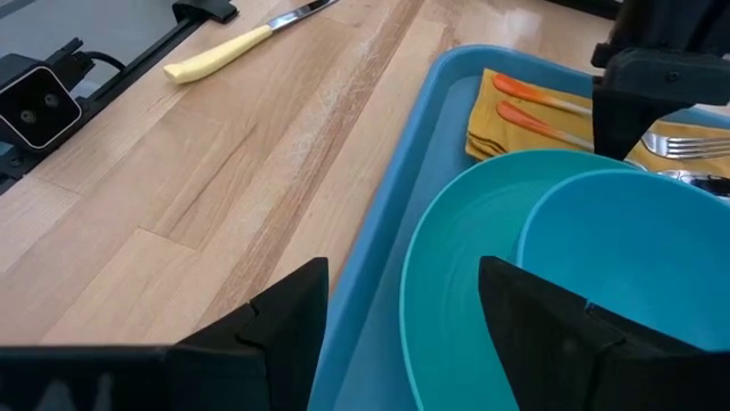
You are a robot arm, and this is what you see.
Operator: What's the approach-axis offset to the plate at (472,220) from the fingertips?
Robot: 128 millimeters
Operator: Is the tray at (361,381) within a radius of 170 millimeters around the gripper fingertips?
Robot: yes
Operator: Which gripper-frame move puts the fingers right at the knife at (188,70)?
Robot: left 160 millimeters, up 56 millimeters and forward 232 millimeters
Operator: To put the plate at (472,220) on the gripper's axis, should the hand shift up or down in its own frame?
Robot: down
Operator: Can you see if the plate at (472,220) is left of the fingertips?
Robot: no
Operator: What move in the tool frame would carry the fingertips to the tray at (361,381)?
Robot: left 14 millimeters, down 102 millimeters and forward 58 millimeters
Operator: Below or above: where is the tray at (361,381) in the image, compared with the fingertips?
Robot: below
